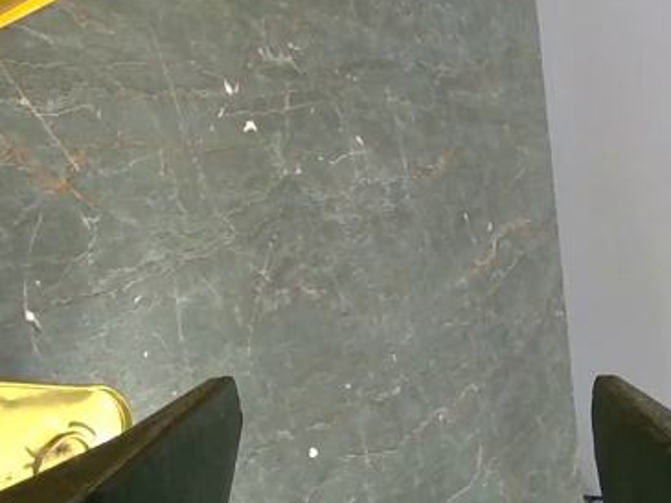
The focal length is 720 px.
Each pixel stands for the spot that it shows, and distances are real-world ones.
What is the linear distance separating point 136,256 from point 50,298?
5.1 centimetres

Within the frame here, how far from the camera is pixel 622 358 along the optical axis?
81.5 centimetres

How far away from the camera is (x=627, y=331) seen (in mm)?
812

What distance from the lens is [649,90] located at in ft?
2.67

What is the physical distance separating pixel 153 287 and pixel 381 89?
0.27 meters

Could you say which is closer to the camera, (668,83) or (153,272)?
(153,272)

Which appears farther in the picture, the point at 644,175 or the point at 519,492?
the point at 644,175

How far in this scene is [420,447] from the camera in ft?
1.77

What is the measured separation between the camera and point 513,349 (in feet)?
2.27

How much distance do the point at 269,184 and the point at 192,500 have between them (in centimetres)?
34.2

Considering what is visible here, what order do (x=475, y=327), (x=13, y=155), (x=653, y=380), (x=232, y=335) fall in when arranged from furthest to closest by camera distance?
(x=653, y=380) → (x=475, y=327) → (x=232, y=335) → (x=13, y=155)

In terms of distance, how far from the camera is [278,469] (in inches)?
16.63

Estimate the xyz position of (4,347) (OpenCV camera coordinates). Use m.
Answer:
(-0.136, 0.040, 0.311)

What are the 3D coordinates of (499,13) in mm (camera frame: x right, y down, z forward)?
(178, -257, 775)

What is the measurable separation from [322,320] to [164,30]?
19.5 cm

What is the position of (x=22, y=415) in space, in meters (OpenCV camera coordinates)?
(-0.108, 0.058, 0.261)

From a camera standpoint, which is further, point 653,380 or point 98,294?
point 653,380

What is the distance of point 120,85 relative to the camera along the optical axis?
0.38 metres

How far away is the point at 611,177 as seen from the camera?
0.84m

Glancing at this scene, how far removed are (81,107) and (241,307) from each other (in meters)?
0.13

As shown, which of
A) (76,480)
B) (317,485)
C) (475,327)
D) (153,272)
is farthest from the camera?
(475,327)

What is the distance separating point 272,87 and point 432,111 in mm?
204

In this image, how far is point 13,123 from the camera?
331 mm
